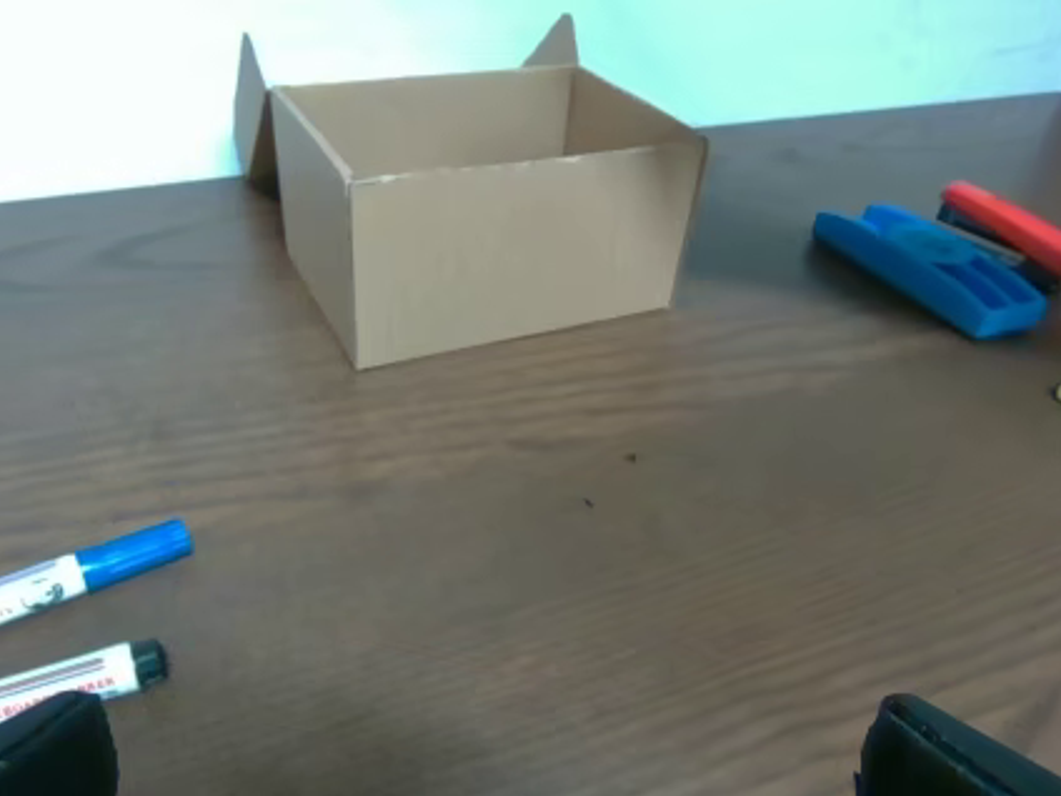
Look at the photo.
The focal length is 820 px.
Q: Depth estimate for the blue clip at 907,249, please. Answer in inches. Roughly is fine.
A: 19 inches, roughly.
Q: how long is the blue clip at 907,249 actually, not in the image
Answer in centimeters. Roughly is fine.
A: Around 12 centimeters, longest side.
